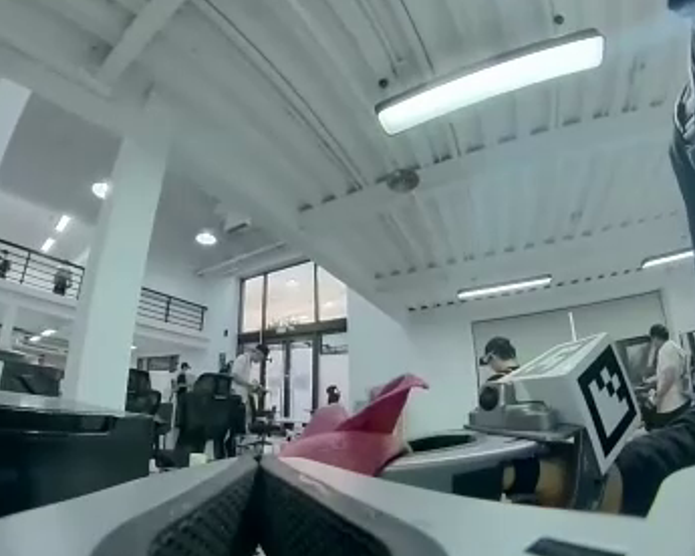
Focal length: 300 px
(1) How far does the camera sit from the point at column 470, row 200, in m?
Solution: It's about 2.845 meters away.
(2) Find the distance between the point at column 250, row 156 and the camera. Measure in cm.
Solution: Around 211.5 centimeters.
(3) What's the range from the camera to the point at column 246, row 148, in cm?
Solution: That's 203.8 centimeters.
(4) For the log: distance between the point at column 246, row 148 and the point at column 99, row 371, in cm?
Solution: I get 177.1 centimeters.
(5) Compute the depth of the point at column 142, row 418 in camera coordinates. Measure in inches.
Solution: Depth: 12.5 inches.
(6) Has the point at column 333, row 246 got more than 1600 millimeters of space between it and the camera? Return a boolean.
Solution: true
